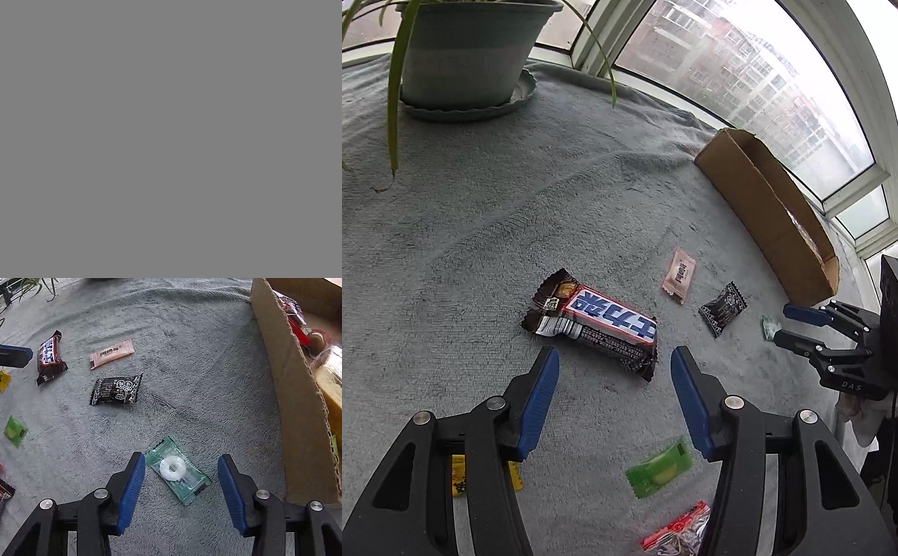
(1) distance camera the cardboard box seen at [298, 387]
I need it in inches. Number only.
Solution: 3.9
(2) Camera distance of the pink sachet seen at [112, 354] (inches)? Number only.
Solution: 6.9
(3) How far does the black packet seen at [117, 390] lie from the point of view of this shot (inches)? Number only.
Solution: 6.0
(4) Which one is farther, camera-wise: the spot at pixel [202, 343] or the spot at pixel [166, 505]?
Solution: spot at pixel [202, 343]
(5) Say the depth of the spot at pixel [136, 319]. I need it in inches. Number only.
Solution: 8.0
